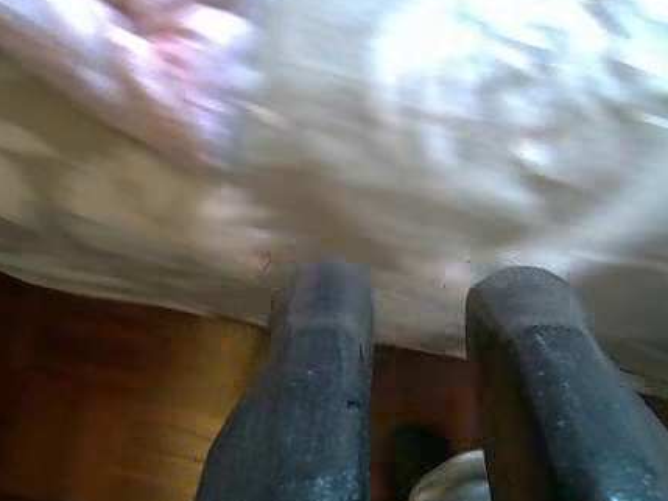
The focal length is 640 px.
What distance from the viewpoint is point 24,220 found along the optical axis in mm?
336

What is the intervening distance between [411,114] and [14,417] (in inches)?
31.42

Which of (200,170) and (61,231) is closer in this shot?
(200,170)

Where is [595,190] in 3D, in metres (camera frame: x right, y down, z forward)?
(0.111, -0.026, 0.263)

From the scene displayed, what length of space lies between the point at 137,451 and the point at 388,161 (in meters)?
0.696

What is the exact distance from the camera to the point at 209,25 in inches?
10.52

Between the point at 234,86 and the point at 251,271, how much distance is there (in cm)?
9.3

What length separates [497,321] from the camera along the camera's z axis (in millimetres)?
81

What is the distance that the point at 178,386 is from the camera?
2.746 feet

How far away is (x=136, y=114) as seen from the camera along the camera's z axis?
0.880ft

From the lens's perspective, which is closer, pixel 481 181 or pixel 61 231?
pixel 481 181

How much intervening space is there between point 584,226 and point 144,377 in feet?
2.311

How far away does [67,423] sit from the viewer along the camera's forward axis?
851mm

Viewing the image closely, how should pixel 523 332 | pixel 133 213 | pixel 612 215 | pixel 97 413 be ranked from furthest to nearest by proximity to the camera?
1. pixel 97 413
2. pixel 133 213
3. pixel 612 215
4. pixel 523 332

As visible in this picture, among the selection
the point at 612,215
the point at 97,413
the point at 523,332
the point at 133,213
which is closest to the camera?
the point at 523,332

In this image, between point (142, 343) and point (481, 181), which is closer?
point (481, 181)

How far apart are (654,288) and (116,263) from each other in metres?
0.287

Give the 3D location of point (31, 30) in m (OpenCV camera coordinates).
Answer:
(-0.116, -0.084, 0.249)

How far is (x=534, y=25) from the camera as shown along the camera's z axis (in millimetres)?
271

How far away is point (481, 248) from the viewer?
280mm

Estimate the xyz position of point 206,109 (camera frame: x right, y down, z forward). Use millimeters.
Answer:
(-54, -59, 270)

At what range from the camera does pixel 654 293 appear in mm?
272

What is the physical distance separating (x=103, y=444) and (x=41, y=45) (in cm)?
70.5
